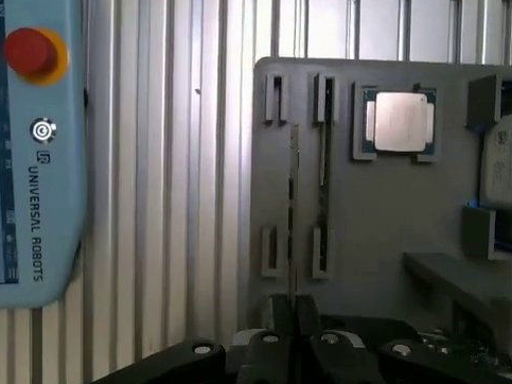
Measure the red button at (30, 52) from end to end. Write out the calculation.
True size ≈ 3.0 cm
Opposite edges: (30, 28), (30, 75)
Size in the image = 75 − 28 = 47 px
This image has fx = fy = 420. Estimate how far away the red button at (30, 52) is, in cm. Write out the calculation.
Depth = focal length × true size ÷ size in the image = 420 × 3.0 ÷ 47 = 26.8 cm
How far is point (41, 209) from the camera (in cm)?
28.4
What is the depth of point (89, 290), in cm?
32.4
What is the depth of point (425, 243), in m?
0.317
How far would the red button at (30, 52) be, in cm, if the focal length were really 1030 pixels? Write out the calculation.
Depth = focal length × true size ÷ size in the image = 1030 × 3.0 ÷ 47 = 65.7 cm
